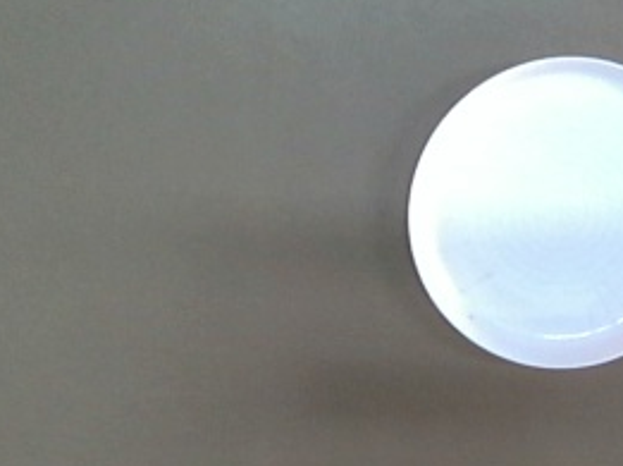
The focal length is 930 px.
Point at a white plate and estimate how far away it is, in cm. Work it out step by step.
Pixel: (564, 199)
Edges: (565, 58), (565, 366)
Size in pixels = 366 - 58 = 308 px
Real size ≈ 18.3 cm
Depth = focal length · real size / size in pixels = 930 · 18.3 / 308 = 55.3 cm
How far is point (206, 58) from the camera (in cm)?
53.7
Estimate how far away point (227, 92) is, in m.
0.542
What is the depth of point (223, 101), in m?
0.543
